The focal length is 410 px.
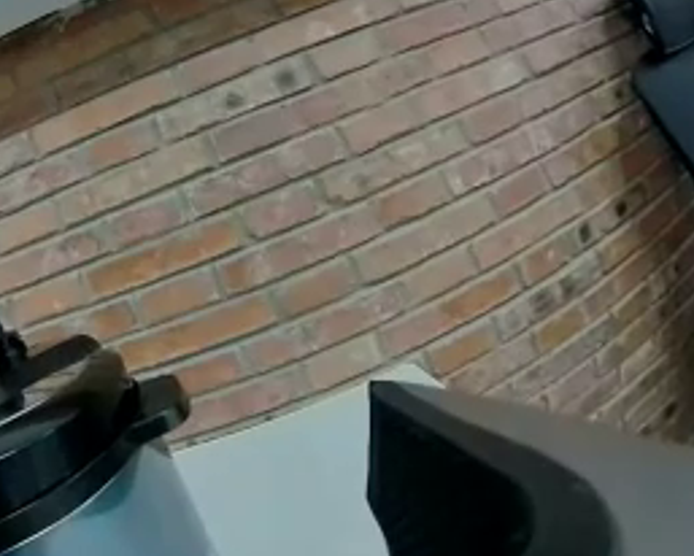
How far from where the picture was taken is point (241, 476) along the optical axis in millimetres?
493

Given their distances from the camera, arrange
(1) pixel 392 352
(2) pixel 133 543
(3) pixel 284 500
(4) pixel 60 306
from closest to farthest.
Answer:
(2) pixel 133 543, (3) pixel 284 500, (4) pixel 60 306, (1) pixel 392 352

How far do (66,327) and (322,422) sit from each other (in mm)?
383

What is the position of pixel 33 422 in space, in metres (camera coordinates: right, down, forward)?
(-0.159, 0.090, 0.178)

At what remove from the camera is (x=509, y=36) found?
2.157 ft

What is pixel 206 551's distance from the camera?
284 millimetres

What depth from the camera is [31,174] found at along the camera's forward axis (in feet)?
1.474

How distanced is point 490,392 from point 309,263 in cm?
37.2

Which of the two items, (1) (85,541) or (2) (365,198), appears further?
(2) (365,198)

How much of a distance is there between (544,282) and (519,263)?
0.201 feet

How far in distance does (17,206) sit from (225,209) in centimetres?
31.5

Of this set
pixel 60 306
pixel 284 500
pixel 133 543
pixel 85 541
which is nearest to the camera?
pixel 85 541

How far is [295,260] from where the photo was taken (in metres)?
0.583

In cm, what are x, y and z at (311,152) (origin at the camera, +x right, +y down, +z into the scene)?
(-4.3, -17.6, 57.2)

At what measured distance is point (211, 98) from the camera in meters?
0.519

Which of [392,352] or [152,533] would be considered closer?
[152,533]

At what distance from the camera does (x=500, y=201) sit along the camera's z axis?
0.674m

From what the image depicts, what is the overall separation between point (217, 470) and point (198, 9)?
65.4cm

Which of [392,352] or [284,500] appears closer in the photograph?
[284,500]

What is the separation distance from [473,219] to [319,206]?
24.4 cm

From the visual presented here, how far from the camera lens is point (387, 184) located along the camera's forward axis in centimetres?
61.2

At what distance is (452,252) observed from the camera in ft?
2.158

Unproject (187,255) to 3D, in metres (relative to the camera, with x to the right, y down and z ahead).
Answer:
(-0.214, -0.027, 0.536)
